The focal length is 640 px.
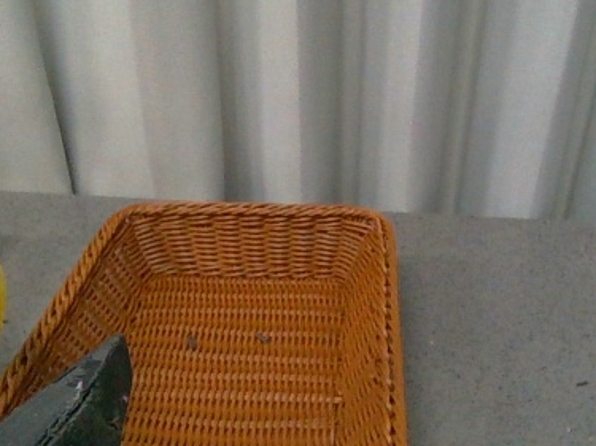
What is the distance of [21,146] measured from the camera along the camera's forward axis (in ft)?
2.317

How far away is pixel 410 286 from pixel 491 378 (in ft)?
0.413

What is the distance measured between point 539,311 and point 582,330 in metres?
0.038

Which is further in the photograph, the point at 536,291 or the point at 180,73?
the point at 180,73

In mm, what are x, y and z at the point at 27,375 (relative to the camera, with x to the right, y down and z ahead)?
(-168, 95, 403)

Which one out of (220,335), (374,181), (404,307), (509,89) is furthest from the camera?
(374,181)

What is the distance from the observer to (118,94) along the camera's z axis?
662 millimetres

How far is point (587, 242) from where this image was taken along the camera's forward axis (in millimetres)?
645

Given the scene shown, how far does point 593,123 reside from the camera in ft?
2.138

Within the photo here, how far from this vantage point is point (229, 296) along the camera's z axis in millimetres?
546

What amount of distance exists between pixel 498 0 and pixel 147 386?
47.0 centimetres

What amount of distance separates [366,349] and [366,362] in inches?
0.45

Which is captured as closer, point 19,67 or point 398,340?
point 398,340

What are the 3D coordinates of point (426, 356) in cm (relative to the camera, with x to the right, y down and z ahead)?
(10.2, 10.5, 49.8)

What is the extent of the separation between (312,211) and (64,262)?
0.821 ft

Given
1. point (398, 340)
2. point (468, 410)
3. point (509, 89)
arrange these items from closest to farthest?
point (398, 340) → point (468, 410) → point (509, 89)

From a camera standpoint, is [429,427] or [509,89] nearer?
[429,427]

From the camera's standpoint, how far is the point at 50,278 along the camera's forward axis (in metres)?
0.598

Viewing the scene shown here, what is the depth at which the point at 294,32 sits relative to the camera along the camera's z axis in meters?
0.602

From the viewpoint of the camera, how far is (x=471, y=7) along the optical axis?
0.607 m

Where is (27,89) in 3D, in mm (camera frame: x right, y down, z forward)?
(-281, -140, 667)

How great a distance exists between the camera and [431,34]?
0.597 metres

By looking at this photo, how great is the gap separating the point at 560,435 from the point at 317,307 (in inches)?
8.17
